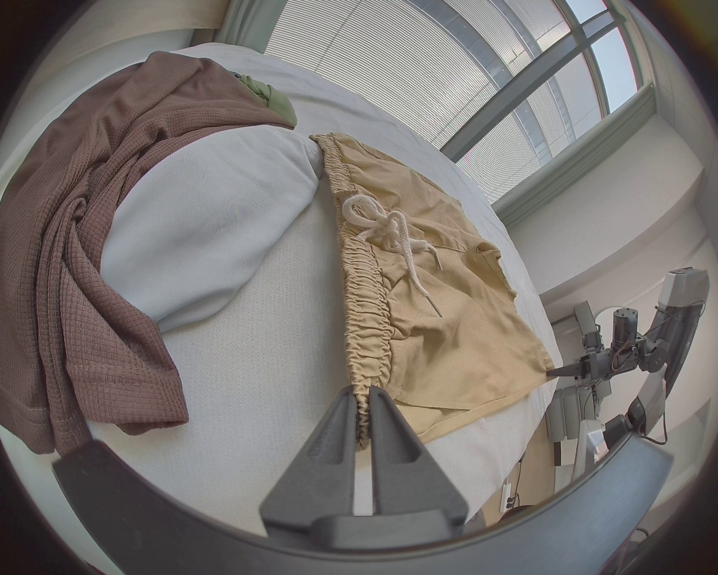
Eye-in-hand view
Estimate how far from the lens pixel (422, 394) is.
It's 15.2 centimeters away.
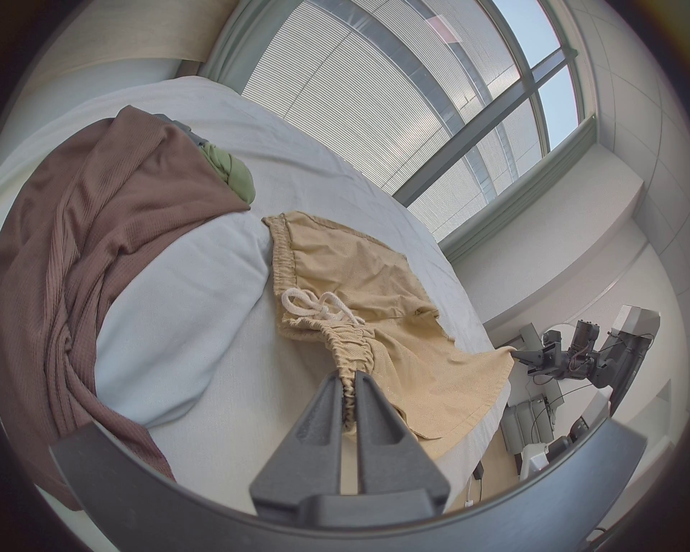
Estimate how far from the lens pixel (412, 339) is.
It's 30.5 centimeters away.
